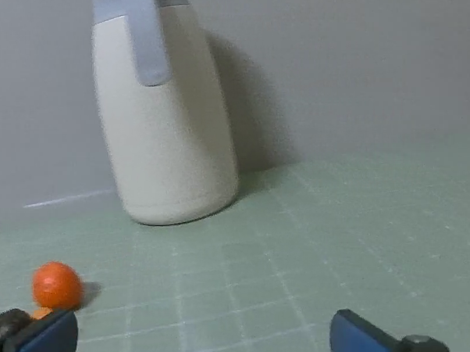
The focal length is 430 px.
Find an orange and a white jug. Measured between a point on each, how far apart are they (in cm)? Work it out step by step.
Orange: at (56, 283), depth ≈ 31.0 cm
White jug: at (139, 46), depth ≈ 33.7 cm
Gap across the image ≈ 19.9 cm
Depth gap = 33.7 - 31.0 = 2.7 cm
Total distance = sqrt(gap across the image^2 + depth gap^2) = sqrt(19.9^2 + 2.7^2) = 20.1 cm
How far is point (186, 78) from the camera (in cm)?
39.5
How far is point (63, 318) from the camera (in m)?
0.121
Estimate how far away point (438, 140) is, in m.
0.541
